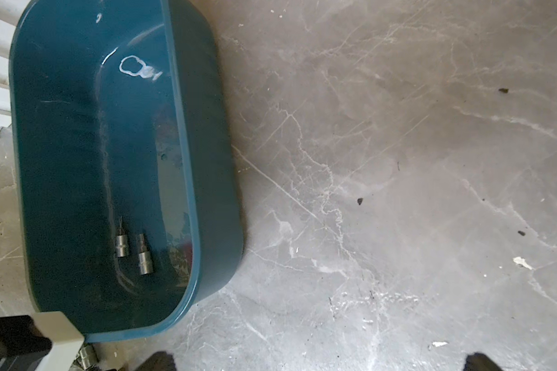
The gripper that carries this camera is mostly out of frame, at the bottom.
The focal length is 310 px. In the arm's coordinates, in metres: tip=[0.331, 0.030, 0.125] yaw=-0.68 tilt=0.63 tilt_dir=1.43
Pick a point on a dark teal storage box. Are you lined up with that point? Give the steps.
Dark teal storage box: pixel (120, 125)
Where the gripper would land, going straight down: (376, 284)
Gap right in the picture: about -0.237 m
Gap up in the picture: about 0.122 m
Picture right, in the arm's axes = (cos(yaw), sin(yaw)) = (cos(-0.68), sin(-0.68)) = (0.778, -0.629)
Picture up, in the arm's axes = (-sin(yaw), cos(yaw)) = (0.629, 0.778)
Move = gap right * picture right + gap up * picture up = -0.237 * (0.778, -0.629) + 0.122 * (0.629, 0.778) = (-0.108, 0.244) m
Goal = tip + move = (0.331, 0.030) + (-0.108, 0.244) = (0.223, 0.274) m
Length of the move = sqrt((-0.108)^2 + 0.244^2) = 0.267 m
Lined up (within 0.02 m)? 0.267 >= 0.02, so no
